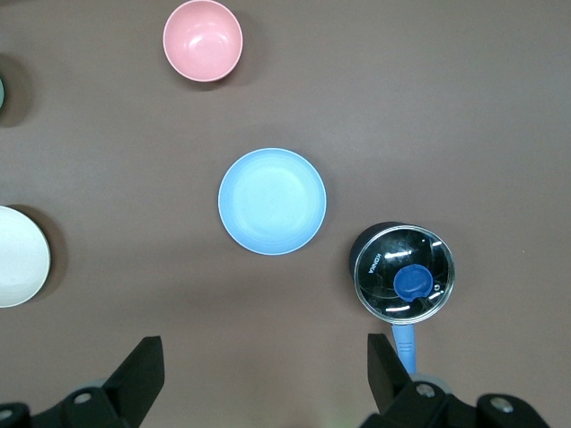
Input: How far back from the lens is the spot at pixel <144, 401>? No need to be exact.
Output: About 0.13m
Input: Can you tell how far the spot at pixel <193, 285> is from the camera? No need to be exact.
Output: About 0.68m
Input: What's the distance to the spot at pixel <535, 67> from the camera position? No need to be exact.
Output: About 0.62m
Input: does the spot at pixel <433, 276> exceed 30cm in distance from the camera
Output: Yes
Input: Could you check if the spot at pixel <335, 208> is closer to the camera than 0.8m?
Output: Yes
